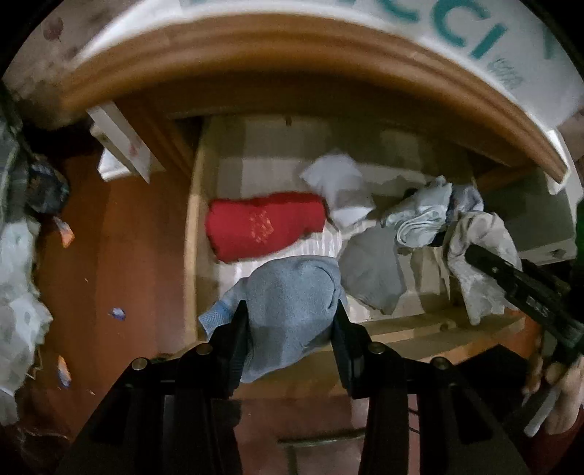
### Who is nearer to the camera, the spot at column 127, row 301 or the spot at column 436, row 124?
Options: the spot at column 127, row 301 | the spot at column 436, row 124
the spot at column 436, row 124

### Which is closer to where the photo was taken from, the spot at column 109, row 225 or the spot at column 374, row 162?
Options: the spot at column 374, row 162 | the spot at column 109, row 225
the spot at column 374, row 162

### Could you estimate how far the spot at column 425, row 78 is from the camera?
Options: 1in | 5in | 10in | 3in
3in

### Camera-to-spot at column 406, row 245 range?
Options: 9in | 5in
9in

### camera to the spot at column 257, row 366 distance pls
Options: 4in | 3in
4in

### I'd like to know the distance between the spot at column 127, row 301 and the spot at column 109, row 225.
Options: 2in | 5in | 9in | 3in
9in

